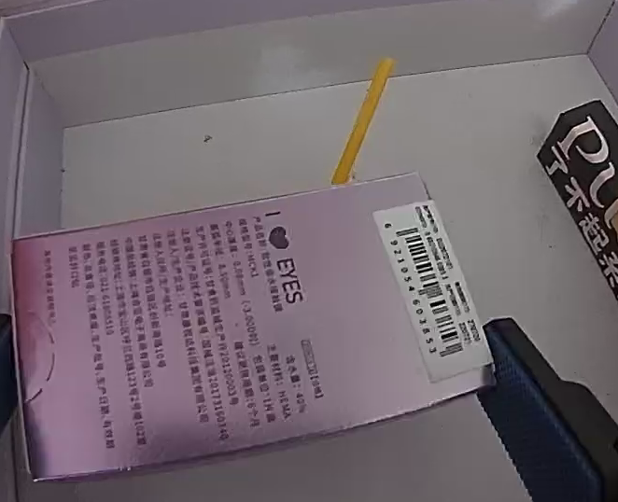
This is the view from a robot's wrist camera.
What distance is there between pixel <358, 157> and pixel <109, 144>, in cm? 8.3 centimeters
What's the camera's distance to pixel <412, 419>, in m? 0.153 meters
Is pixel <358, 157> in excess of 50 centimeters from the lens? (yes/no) No
